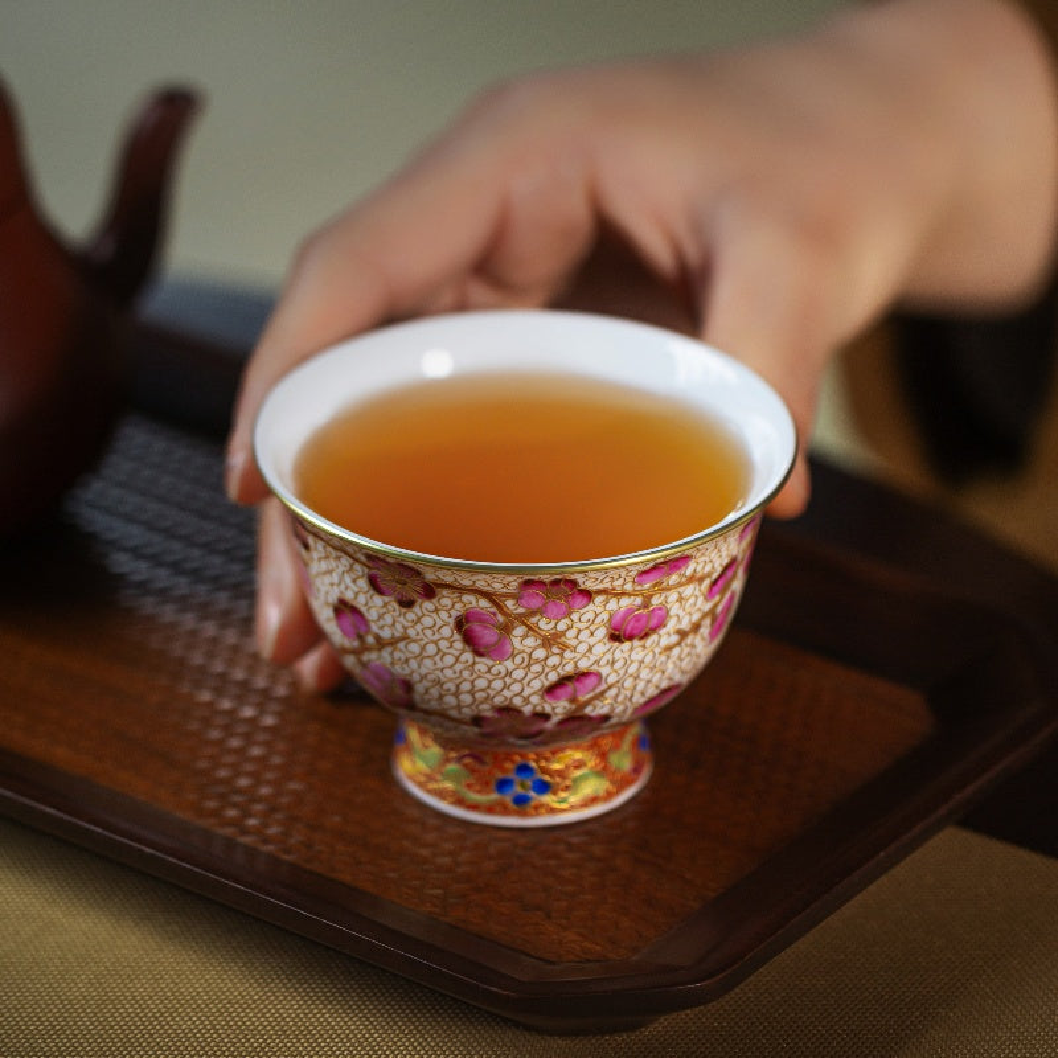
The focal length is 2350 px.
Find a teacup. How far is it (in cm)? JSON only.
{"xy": [524, 631], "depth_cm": 28.5}
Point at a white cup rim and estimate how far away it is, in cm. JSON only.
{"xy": [528, 353], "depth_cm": 34.2}
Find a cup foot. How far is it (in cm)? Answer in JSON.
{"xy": [524, 776], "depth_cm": 31.1}
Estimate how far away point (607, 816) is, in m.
0.313
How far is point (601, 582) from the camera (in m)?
0.282
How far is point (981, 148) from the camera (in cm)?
43.9
